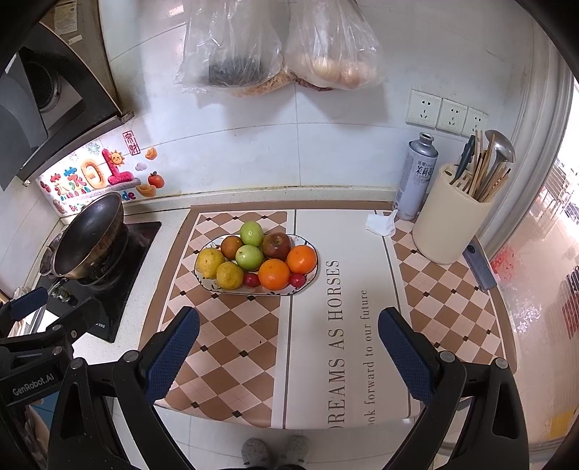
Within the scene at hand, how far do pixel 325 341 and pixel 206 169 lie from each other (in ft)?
1.709

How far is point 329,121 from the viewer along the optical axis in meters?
0.450

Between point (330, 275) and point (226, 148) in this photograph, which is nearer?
point (330, 275)

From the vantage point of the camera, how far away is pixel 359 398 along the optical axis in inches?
12.06

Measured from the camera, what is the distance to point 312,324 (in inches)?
16.02

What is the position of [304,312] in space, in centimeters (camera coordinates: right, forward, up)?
(3.3, 42.3, -13.0)

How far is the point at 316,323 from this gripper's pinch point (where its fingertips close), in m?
0.305

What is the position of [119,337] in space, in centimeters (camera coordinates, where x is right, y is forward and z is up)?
(-40.5, 39.0, -22.0)

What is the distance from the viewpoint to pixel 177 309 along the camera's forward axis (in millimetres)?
440

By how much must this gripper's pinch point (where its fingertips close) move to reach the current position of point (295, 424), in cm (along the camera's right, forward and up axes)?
(1.2, 15.8, -26.5)

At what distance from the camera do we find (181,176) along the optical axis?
1.912 ft

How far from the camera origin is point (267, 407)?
310mm

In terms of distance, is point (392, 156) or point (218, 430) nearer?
point (392, 156)

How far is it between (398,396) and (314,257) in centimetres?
32.0

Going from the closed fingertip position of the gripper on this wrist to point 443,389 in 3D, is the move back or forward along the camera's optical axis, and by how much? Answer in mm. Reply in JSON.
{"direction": "back", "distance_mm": 79}

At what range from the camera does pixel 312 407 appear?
306 mm

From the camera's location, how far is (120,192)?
0.615m

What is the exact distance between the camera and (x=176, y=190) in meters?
0.622

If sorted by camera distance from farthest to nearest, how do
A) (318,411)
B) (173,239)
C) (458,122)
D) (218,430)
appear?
(218,430) → (173,239) → (458,122) → (318,411)

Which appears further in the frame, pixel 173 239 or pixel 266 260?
pixel 173 239

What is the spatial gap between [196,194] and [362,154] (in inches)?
19.21

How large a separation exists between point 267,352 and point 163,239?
440mm

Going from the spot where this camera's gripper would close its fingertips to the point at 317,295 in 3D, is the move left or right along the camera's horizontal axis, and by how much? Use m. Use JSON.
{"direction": "right", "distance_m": 0.059}

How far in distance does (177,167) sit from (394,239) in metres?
0.623

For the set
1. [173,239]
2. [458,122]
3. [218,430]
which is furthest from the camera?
[218,430]

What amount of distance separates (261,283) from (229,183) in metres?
0.325

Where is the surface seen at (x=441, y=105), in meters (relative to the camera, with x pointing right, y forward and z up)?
(0.367, 0.358, 0.336)
